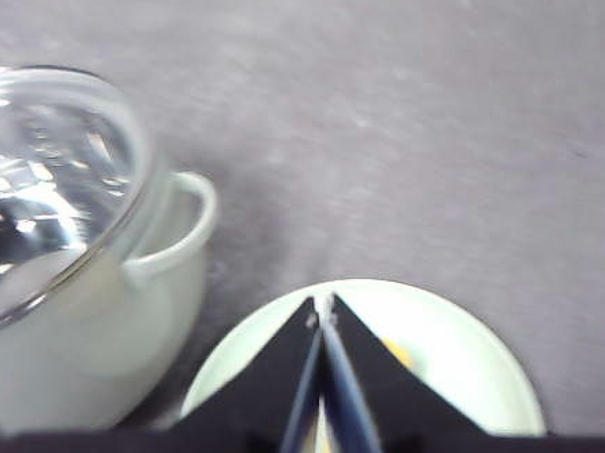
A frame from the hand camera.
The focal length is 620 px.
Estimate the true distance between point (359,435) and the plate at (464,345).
31.4 cm
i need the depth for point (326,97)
60.8 cm
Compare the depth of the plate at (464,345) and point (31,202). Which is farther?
point (31,202)
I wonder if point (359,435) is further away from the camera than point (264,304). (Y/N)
N
